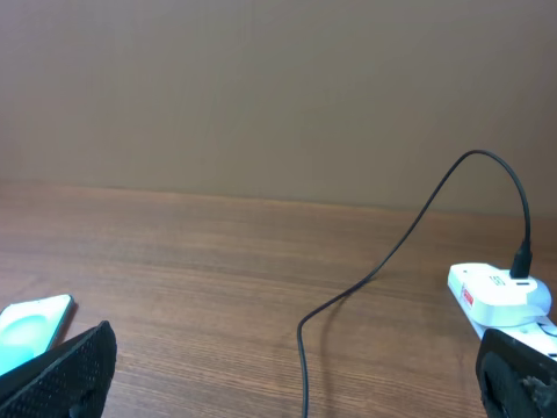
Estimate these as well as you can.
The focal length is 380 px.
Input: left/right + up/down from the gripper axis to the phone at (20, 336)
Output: Shift 26.5 centimeters to the left and 18.7 centimeters down.
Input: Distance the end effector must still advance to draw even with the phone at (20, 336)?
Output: It's 19.8 centimeters.
